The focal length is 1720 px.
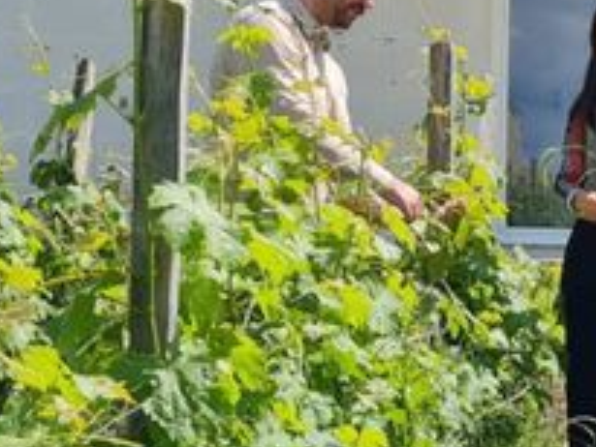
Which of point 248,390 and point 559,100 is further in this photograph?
point 559,100

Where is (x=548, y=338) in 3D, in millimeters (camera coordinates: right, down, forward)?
(814, 375, 5583)

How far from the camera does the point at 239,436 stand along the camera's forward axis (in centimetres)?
309

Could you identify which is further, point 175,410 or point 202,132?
point 202,132

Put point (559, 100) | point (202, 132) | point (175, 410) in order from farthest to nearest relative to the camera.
1. point (559, 100)
2. point (202, 132)
3. point (175, 410)

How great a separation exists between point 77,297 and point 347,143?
1.25 m

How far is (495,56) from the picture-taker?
482 inches

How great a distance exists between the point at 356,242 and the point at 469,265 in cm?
140

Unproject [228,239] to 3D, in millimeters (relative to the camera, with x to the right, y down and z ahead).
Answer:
(-109, 25, 2738)

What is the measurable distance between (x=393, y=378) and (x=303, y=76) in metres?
0.83

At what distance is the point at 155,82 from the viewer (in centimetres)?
303

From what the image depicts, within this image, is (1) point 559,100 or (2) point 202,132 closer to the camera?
(2) point 202,132

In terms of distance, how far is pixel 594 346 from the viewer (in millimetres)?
4717

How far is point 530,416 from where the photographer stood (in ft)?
17.4

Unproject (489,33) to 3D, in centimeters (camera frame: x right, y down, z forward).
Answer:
(137, -136, 1220)

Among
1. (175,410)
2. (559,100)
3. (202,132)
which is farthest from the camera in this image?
(559,100)

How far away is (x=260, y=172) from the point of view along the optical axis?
360 cm

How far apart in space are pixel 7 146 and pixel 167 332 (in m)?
10.0

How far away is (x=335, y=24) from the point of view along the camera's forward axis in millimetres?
4808

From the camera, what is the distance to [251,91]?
3755 mm

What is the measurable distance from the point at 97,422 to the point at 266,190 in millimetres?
808

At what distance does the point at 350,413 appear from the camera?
370 cm

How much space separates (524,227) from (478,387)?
25.1ft
